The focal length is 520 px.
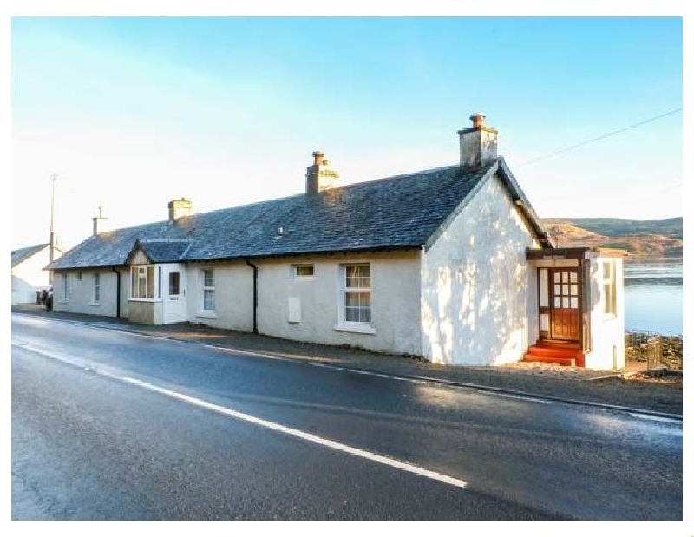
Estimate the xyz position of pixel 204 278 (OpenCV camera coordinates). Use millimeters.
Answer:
(-6304, 460, 22766)

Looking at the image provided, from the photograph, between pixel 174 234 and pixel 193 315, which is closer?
pixel 193 315

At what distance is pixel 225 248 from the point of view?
2153 centimetres

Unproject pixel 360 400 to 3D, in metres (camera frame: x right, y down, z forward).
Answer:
(0.22, 2.20, 8.61)

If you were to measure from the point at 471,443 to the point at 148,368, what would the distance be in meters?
7.98

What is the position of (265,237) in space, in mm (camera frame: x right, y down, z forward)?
(-3251, -1239, 20438)

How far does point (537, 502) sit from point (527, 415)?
3.14 metres

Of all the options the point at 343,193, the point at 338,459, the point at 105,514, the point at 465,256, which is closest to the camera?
the point at 105,514

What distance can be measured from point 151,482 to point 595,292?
1490 centimetres

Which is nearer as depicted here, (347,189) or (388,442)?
(388,442)

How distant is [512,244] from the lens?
1644cm

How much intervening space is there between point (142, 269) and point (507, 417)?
67.2 feet

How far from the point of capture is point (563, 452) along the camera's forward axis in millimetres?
6086

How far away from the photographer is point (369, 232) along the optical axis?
623 inches

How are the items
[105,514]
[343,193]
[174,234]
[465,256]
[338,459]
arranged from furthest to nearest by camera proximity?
[174,234]
[343,193]
[465,256]
[338,459]
[105,514]

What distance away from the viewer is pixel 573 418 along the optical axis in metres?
7.56

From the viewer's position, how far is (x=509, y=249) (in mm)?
16328

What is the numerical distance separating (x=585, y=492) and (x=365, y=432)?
9.11 ft

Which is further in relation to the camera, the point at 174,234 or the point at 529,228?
the point at 174,234

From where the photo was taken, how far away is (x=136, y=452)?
6.08 metres

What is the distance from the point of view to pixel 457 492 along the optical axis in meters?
4.90

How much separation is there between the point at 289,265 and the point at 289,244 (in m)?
0.85

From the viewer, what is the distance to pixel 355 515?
4.49 meters
